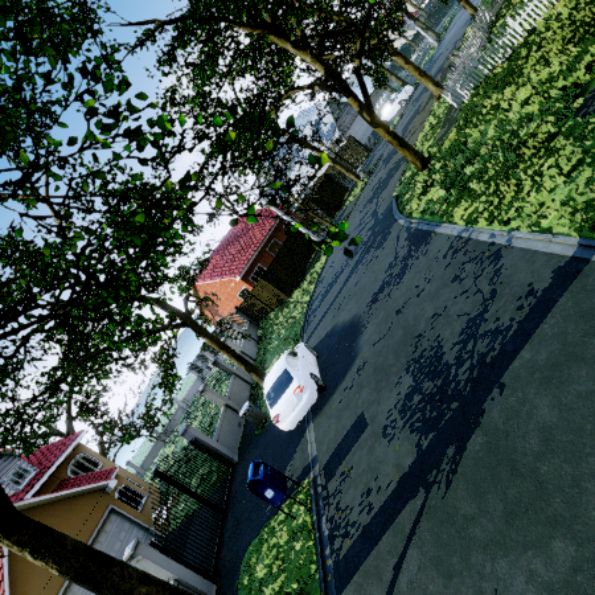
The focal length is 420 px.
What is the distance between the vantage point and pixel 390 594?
590 centimetres

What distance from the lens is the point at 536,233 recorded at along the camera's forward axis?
821 cm

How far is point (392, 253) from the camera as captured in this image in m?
15.6

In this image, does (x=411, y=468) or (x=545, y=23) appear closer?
(x=411, y=468)

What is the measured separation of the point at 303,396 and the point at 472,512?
6.99 metres

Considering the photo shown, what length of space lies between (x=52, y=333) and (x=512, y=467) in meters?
24.3

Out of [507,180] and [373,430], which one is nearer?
[373,430]

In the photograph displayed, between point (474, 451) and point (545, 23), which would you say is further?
point (545, 23)

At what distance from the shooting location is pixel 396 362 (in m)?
10.00

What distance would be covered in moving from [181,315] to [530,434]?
50.1 ft

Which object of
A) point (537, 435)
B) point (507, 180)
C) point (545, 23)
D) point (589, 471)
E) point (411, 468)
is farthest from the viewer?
point (545, 23)

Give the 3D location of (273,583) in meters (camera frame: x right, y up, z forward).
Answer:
(-0.52, -5.86, 8.59)

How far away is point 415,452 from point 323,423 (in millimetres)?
4535

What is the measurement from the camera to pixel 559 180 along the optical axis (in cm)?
847

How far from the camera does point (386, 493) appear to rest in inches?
289

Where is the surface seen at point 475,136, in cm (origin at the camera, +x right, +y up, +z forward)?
(595, 541, 1460)

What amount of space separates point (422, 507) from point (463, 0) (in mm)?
37604

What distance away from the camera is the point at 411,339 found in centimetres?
1004

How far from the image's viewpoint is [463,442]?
6.49 meters

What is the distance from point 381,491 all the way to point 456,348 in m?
2.97

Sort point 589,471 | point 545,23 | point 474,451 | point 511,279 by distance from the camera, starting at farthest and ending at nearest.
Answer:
point 545,23
point 511,279
point 474,451
point 589,471

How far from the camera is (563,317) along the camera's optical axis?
630cm

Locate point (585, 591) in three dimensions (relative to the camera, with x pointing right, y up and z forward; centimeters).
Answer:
(261, -269, 397)
